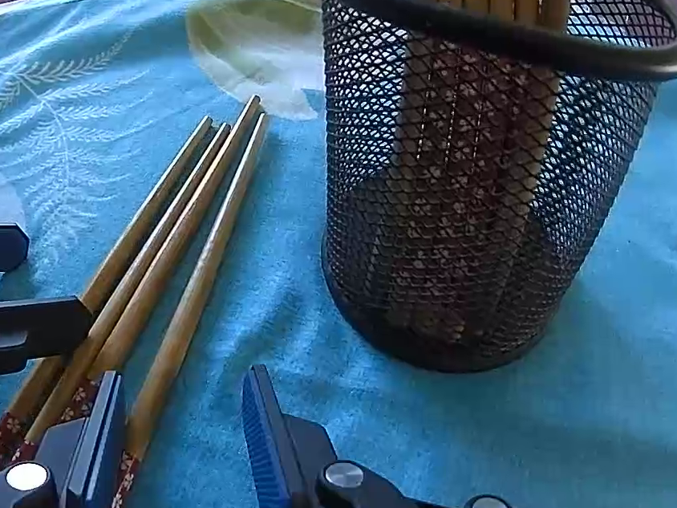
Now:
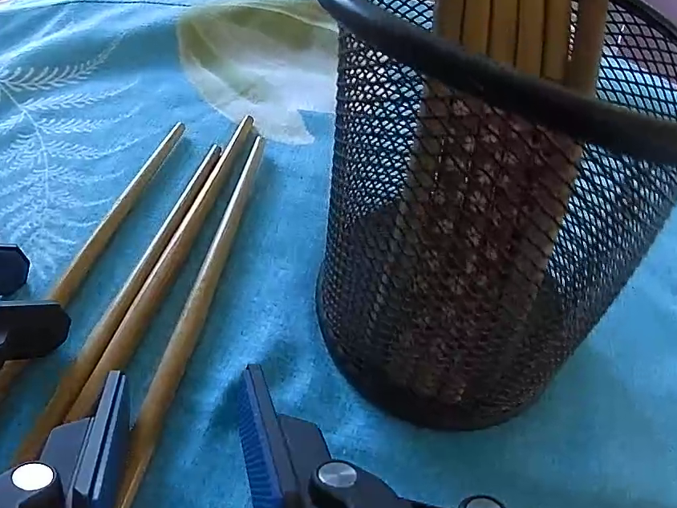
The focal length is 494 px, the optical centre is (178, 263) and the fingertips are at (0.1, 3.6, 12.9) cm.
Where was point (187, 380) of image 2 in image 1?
[200, 332]
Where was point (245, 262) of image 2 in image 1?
[253, 226]
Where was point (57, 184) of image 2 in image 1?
[77, 164]
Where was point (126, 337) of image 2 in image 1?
[142, 300]
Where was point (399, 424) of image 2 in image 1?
[402, 366]
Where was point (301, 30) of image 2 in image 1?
[303, 17]
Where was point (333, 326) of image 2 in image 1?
[336, 276]
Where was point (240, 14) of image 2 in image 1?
[245, 4]
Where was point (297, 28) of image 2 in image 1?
[299, 15]
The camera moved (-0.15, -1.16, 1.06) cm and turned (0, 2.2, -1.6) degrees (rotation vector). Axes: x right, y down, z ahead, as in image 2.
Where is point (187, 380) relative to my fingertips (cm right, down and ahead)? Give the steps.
Same point in image 1: (200, 332)
Lens distortion: small
Without the rotation = (200, 332) rotated by (0, -2.2, 1.6) degrees = (179, 332)
Disparity in y = 332 - 380 = -48 px
Pixels from centre = 332 - 263 = 69 px
Depth = (focal length * move down - pixels from centre * move ahead) / disparity = (494 * (-1.16) - 69 * 1.06) / (-48) = (-573.04 - 73.14) / (-48) = -646.18 / (-48) = 13.5 cm
Right of the camera = (x - centre x) * depth / focal length = (187 - 178) * 13.5 / 494 = 0.2 cm
Down from the camera = (y - centre y) * depth / focal length = (380 - 263) * 13.5 / 494 = 3.2 cm
Offset = (right, down, depth) - fingertips = (0.2, 3.2, 13.5) - (0.1, 3.6, 12.9) = (0.1, -0.4, 0.6) cm
Would closing now pinch that exact spot? maybe
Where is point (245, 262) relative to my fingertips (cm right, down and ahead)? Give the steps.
Same point in image 1: (253, 226)
Lens distortion: small
Without the rotation = (253, 226) rotated by (0, -2.2, 1.6) degrees = (235, 228)
Disparity in y = 228 - 262 = -34 px
Pixels from centre = 228 - 263 = -35 px
Depth = (focal length * move down - pixels from centre * move ahead) / disparity = (494 * (-1.16) - (-35) * 1.06) / (-34) = (-573.04 - (-37.1)) / (-34) = -535.94 / (-34) = 15.8 cm
Right of the camera = (x - centre x) * depth / focal length = (245 - 178) * 15.8 / 494 = 2.1 cm
Down from the camera = (y - centre y) * depth / focal length = (262 - 263) * 15.8 / 494 = 0.0 cm
Offset = (right, down, depth) - fingertips = (2.1, 0.0, 15.8) - (0.1, 3.6, 12.9) = (2.0, -3.6, 2.9) cm
Would closing now pinch that exact spot? no
